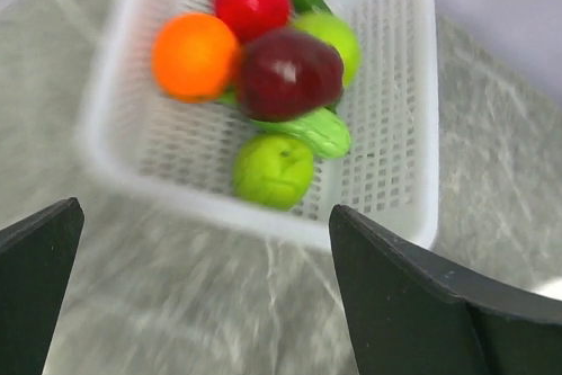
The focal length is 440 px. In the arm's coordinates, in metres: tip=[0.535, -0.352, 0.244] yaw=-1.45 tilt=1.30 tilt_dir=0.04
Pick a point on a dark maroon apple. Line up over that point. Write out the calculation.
Dark maroon apple: at (288, 78)
Spot straight below the gripper: (133, 289)
Gap right in the picture ≈ 0.086 m
Gap up in the picture ≈ 0.140 m
Picture right, in the arm's axes = (cos(yaw), sin(yaw)) = (cos(-1.45), sin(-1.45)) = (0.121, -0.993)
Picture up, in the arm's axes = (-sin(yaw), cos(yaw)) = (0.993, 0.121)
Move = gap right * picture right + gap up * picture up = 0.086 * (0.121, -0.993) + 0.140 * (0.993, 0.121) = (0.149, -0.068) m
Goal = tip + move = (0.535, -0.352) + (0.149, -0.068) = (0.684, -0.420) m
Distance to move = sqrt(0.149^2 + (-0.068)^2) = 0.164 m
Lined up before moving (within 0.02 m)? 0.164 >= 0.02, so no
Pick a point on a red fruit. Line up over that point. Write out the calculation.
Red fruit: at (251, 0)
Spot straight below the gripper: (133, 289)
Gap right in the picture ≈ 0.071 m
Gap up in the picture ≈ 0.237 m
Picture right, in the arm's axes = (cos(yaw), sin(yaw)) = (cos(-1.45), sin(-1.45)) = (0.121, -0.993)
Picture up, in the arm's axes = (-sin(yaw), cos(yaw)) = (0.993, 0.121)
Move = gap right * picture right + gap up * picture up = 0.071 * (0.121, -0.993) + 0.237 * (0.993, 0.121) = (0.244, -0.042) m
Goal = tip + move = (0.535, -0.352) + (0.244, -0.042) = (0.779, -0.394) m
Distance to move = sqrt(0.244^2 + (-0.042)^2) = 0.248 m
Lined up before moving (within 0.02 m)? 0.248 >= 0.02, so no
